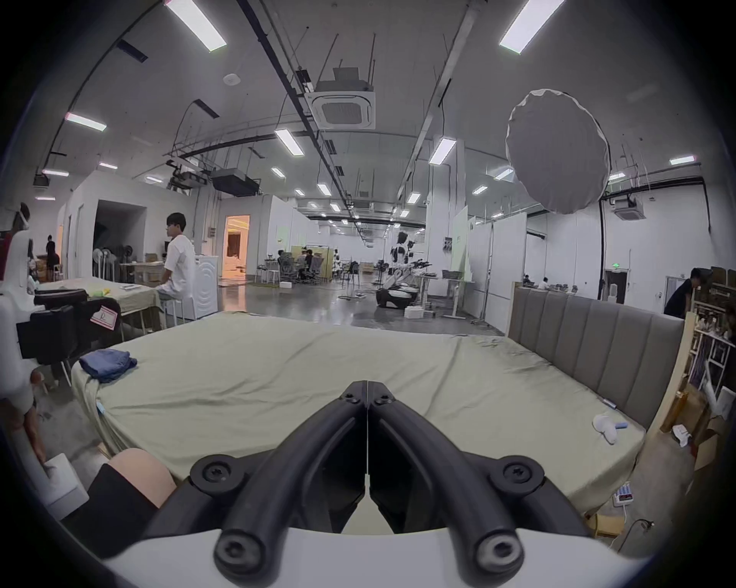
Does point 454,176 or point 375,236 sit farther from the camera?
point 375,236
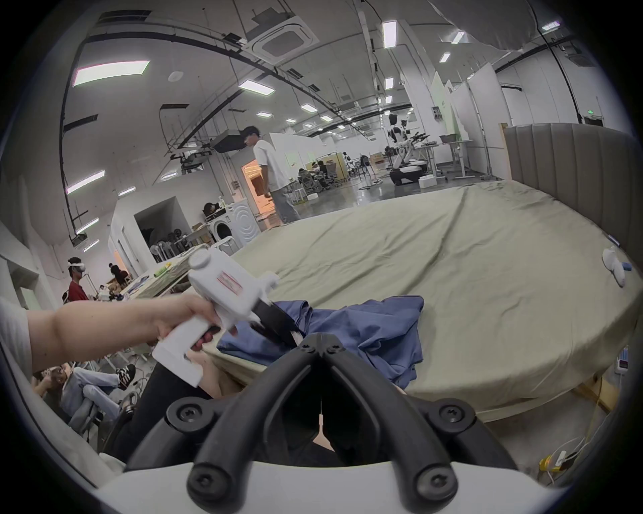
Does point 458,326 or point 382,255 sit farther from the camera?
point 382,255
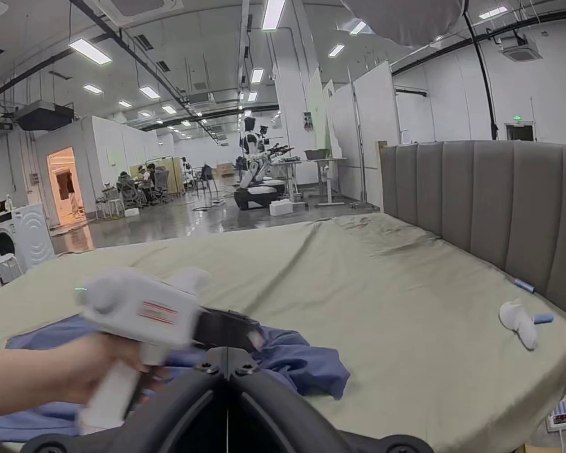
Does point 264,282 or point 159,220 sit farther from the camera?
point 159,220
